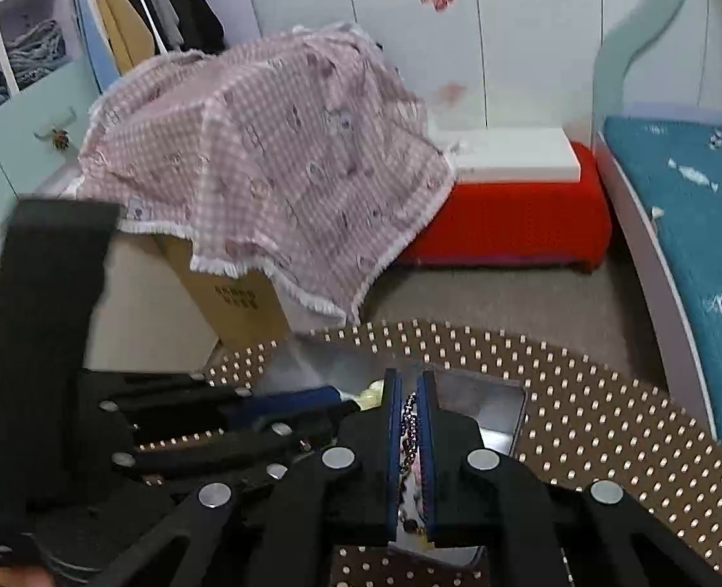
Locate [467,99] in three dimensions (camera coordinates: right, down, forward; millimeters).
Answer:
(348, -659, 1198)

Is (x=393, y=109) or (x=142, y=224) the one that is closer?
(x=142, y=224)

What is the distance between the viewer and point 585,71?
0.99 meters

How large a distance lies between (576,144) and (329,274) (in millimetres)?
964

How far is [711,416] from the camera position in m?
0.41

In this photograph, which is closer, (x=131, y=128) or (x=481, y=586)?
(x=481, y=586)

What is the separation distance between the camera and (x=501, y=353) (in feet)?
0.88

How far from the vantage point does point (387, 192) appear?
1.09m

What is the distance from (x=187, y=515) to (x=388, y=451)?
0.156ft

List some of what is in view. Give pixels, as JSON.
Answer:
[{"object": "chain", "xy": [410, 430]}]

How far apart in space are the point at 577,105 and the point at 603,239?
0.47m

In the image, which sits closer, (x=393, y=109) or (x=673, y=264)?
(x=673, y=264)

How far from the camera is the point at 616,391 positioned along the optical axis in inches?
8.61

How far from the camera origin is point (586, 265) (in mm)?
1164

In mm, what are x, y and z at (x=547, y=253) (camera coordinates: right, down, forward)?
(583, -125, 1145)

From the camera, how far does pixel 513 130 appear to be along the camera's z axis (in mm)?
1199

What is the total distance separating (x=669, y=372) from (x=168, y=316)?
125.2 centimetres

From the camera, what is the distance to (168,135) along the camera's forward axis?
68.9 centimetres
